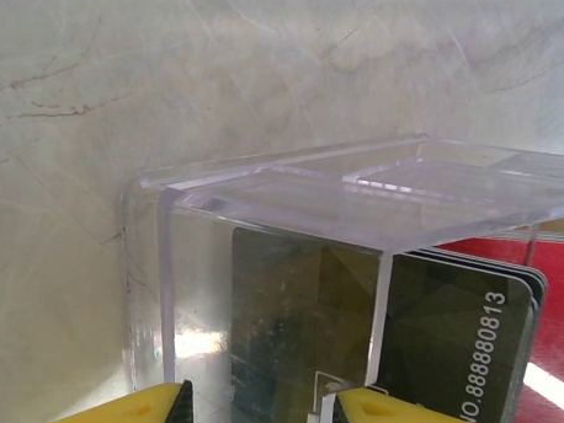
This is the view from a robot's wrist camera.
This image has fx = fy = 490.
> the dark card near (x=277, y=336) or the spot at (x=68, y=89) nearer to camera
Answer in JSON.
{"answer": "spot at (x=68, y=89)"}
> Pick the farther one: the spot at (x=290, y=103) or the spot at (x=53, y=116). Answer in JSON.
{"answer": "spot at (x=290, y=103)"}
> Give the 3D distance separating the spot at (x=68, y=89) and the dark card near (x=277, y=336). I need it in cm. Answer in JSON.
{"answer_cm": 6.2}
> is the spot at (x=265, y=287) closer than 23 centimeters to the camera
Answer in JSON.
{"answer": true}
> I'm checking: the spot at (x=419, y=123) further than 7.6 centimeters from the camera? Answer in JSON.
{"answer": true}
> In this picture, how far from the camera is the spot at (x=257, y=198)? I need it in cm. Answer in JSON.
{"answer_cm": 10.1}
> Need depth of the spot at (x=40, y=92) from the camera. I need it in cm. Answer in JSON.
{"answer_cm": 7.3}
